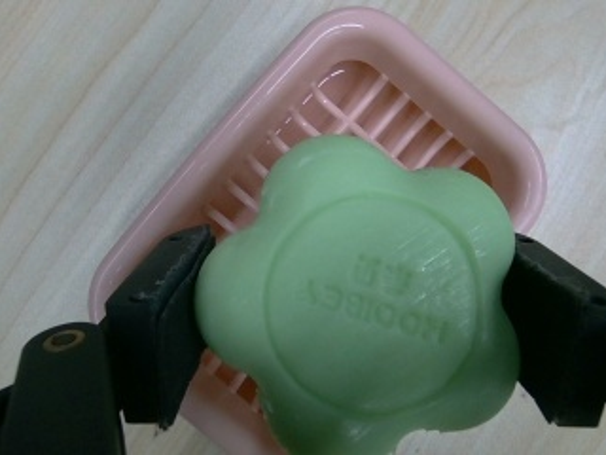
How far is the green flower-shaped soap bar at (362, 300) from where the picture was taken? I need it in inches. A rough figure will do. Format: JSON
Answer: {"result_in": 3}
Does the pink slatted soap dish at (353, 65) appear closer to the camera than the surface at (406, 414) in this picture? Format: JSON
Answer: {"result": false}
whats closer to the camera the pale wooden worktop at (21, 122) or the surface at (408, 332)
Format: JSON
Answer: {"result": "surface at (408, 332)"}
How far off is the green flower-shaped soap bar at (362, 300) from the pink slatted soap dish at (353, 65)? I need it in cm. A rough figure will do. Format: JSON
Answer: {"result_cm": 9}
